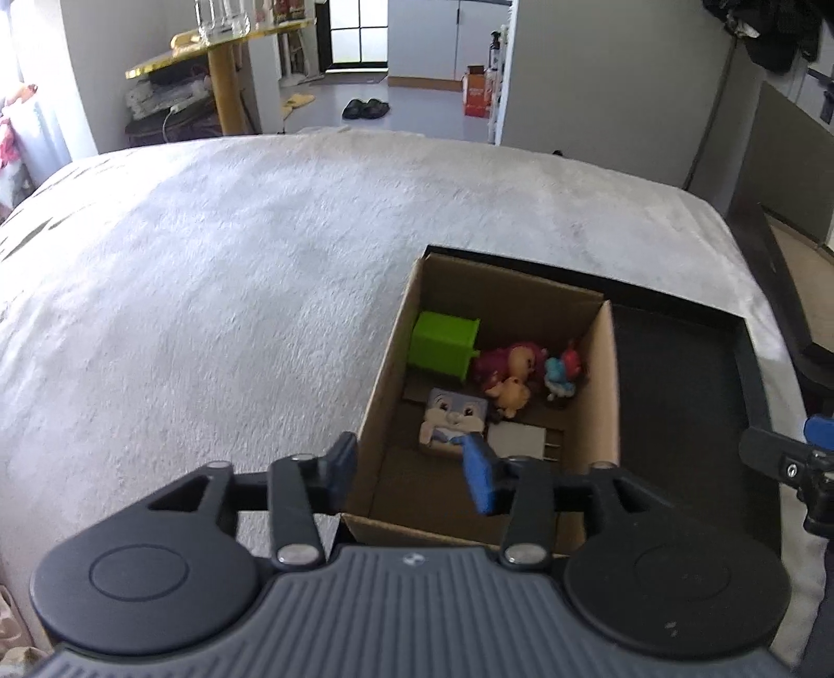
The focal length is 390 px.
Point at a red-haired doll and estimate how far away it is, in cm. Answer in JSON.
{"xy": [503, 363], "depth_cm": 28.7}
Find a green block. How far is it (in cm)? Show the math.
Location: (443, 344)
Opposite edges: (439, 374), (449, 315)
Size in pixels = √((449 - 439)² + (374 - 315)²) = 60 px
Actual size ≈ 4.4 cm
Distance = focal length · actual size / size in pixels = 390 · 4.4 / 60 = 28.6 cm
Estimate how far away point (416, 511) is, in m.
0.248
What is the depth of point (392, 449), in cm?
27.3
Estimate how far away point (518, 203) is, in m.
0.514
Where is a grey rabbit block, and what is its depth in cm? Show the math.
Location: (454, 418)
Opposite edges: (424, 415), (483, 428)
Size in pixels = √((483 - 424)² + (428 - 415)²) = 60 px
Actual size ≈ 4.0 cm
Distance = focal length · actual size / size in pixels = 390 · 4.0 / 60 = 26.0 cm
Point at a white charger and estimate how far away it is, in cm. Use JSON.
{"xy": [516, 441], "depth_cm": 26.2}
